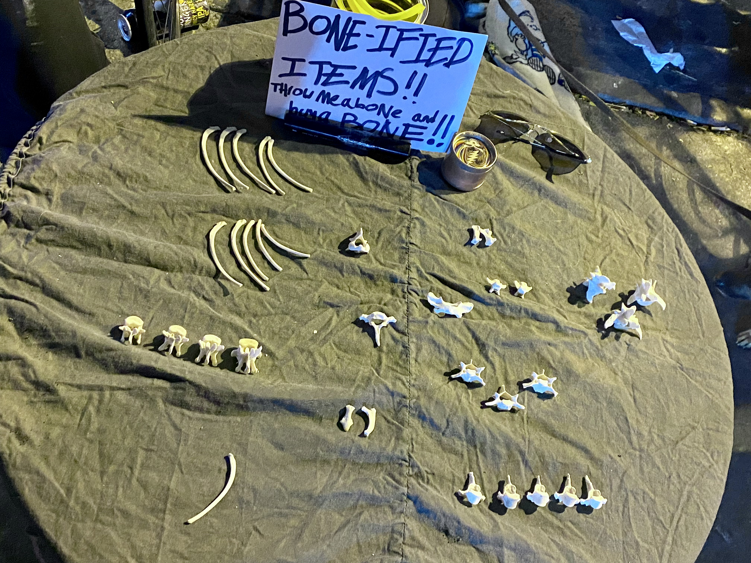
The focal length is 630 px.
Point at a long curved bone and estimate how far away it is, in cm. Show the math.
Pixel: (221, 494)
Edges: (191, 523), (236, 464)
Size in pixels = √((236 − 191)² + (523 − 464)²) = 74 px
True size ≈ 7.0 cm
Depth = focal length × true size / size in pixels = 630 × 7.0 / 74 = 59.6 cm
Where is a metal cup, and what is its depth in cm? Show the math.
Pixel: (462, 168)
Edges: (456, 188), (480, 133)
Size in pixels = √((480 − 456)² + (188 − 133)²) = 60 px
True size ≈ 6.9 cm
Depth = focal length × true size / size in pixels = 630 × 6.9 / 60 = 72.5 cm
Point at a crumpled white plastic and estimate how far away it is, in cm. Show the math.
Pixel: (646, 44)
Edges: (611, 19), (682, 70)
Size in pixels = √((682 − 611)² + (70 − 19)²) = 87 px
True size ≈ 18.6 cm
Depth = focal length × true size / size in pixels = 630 × 18.6 / 87 = 134.7 cm
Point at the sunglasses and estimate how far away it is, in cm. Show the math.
Pixel: (539, 140)
Edges: (481, 116), (587, 163)
Size in pixels = √((587 − 481)² + (163 − 116)²) = 116 px
True size ≈ 14.8 cm
Depth = focal length × true size / size in pixels = 630 × 14.8 / 116 = 80.4 cm
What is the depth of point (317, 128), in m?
0.755
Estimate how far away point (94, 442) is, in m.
0.582
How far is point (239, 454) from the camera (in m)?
0.597
